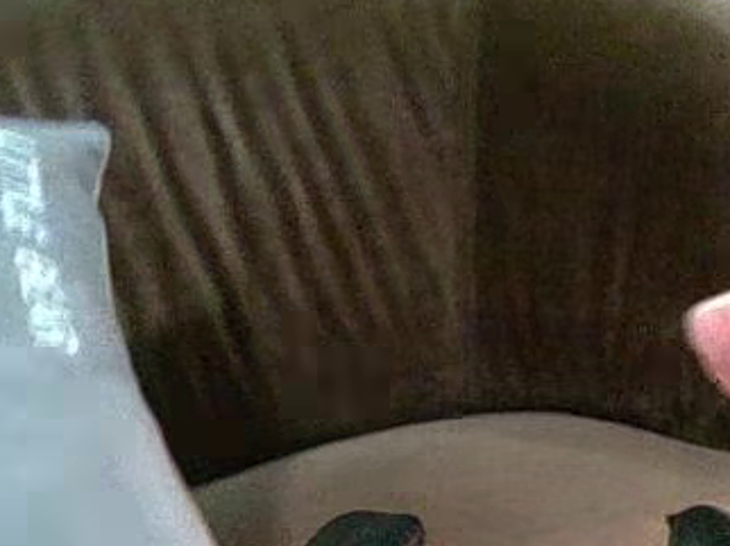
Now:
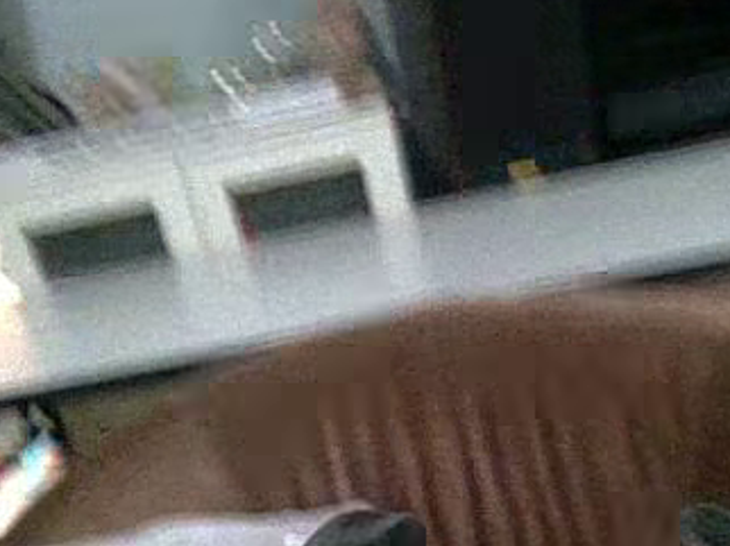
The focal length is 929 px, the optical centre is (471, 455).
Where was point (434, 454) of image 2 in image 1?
[164, 109]
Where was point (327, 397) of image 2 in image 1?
[10, 44]
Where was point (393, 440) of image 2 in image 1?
[108, 94]
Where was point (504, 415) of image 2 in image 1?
[247, 60]
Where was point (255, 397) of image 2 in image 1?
out of view
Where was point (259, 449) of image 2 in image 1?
out of view
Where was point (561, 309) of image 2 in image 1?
out of view
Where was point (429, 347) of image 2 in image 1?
out of view
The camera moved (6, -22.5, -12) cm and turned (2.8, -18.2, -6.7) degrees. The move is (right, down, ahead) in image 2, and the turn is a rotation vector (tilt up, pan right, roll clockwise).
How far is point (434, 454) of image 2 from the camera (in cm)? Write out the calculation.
In image 1: (164, 109)
Lens distortion: small
Corrected for the turn = (164, 109) rotated by (-2.8, 18.2, 6.7) degrees = (508, 159)
Shift in y = 159 - 454 = -295 px
Pixels from centre = 159 - 455 = -296 px
Depth = (focal length * move down - pixels from centre * move ahead) / shift = (929 * (-22.5) - (-296) * (-12)) / (-295) = (-20902.5 - 3552) / (-295) = -24454.5 / (-295) = 82.9 cm
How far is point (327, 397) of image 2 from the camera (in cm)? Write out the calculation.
In image 1: (10, 44)
Lens distortion: small
Corrected for the turn = (10, 44) rotated by (-2.8, 18.2, 6.7) degrees = (384, 101)
Shift in y = 101 - 397 = -296 px
Pixels from centre = 101 - 455 = -354 px
Depth = (focal length * move down - pixels from centre * move ahead) / shift = (929 * (-22.5) - (-354) * (-12)) / (-296) = (-20902.5 - 4248) / (-296) = -25150.5 / (-296) = 85.0 cm
